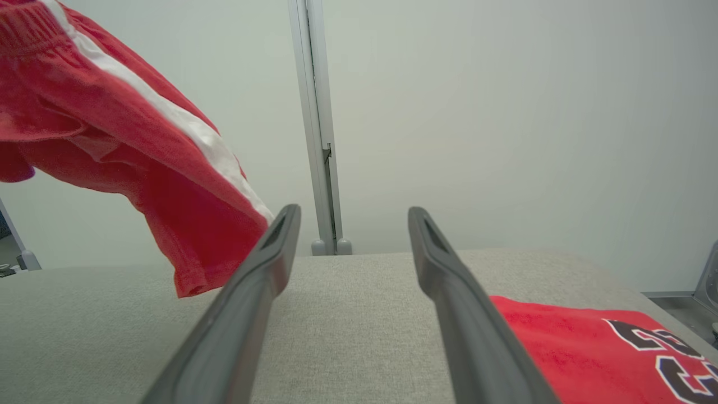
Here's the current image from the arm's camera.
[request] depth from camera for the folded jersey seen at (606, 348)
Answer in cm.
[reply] about 21.3 centimetres
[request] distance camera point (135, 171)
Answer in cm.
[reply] about 16.9 centimetres
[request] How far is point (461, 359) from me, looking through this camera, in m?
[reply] about 0.061 metres
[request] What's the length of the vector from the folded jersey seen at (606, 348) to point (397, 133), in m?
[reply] about 0.514 metres
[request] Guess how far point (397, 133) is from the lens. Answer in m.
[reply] about 0.634 metres
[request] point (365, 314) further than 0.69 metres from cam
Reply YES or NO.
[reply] NO
